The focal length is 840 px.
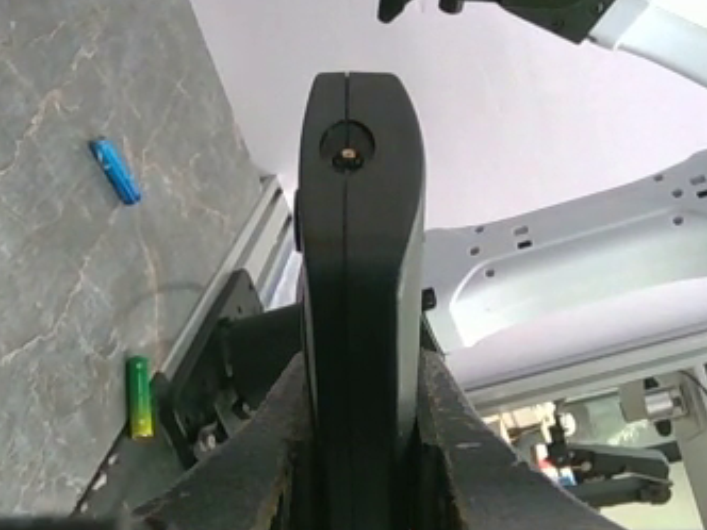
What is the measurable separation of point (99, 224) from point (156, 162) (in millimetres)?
108

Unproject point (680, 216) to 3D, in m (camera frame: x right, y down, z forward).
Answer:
(0.182, -0.027, 0.459)

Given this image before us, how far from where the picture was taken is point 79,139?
18.10 inches

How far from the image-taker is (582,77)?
768mm

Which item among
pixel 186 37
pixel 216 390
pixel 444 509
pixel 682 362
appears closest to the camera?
pixel 444 509

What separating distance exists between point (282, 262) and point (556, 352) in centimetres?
31.7

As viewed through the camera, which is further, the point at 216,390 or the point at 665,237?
the point at 216,390

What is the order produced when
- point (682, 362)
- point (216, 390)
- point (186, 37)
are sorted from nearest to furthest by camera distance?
point (216, 390) → point (186, 37) → point (682, 362)

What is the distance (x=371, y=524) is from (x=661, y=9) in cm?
29.9

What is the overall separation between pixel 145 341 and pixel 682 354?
0.59 metres

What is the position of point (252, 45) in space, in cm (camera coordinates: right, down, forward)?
(-9.1, -19.8, 75.6)

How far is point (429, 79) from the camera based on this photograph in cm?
77.2

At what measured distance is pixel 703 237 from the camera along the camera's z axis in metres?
0.46

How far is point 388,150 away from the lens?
89 mm

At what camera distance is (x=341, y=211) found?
0.09 meters

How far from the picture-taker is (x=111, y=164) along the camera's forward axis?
475mm

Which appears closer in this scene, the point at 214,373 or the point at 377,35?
the point at 214,373

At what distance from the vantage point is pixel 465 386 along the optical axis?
0.90 meters

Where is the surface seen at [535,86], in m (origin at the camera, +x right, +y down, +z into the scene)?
(0.170, -0.167, 0.773)

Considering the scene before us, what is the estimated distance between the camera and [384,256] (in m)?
0.08

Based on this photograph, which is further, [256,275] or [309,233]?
[256,275]

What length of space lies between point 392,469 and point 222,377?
43.4 cm

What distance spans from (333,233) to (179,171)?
0.52m
